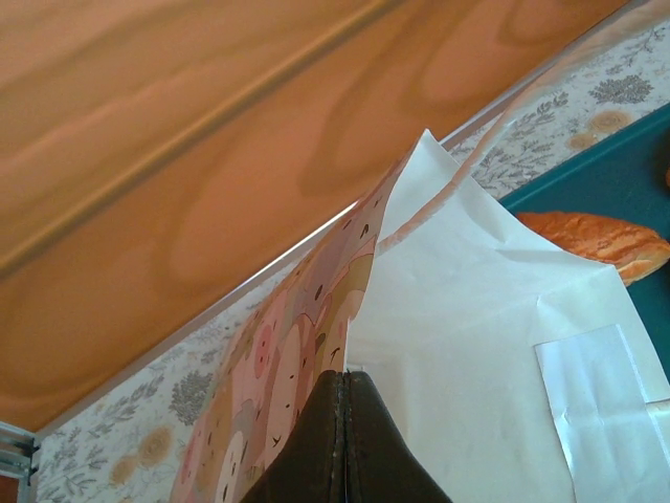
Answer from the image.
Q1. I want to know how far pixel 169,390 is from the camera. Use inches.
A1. 18.2

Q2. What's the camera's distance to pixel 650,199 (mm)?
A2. 370

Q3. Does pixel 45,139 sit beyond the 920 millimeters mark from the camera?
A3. No

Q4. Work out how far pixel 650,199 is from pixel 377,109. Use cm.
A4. 30.7

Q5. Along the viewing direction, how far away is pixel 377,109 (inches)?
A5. 20.3

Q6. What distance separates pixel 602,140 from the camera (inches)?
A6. 17.1

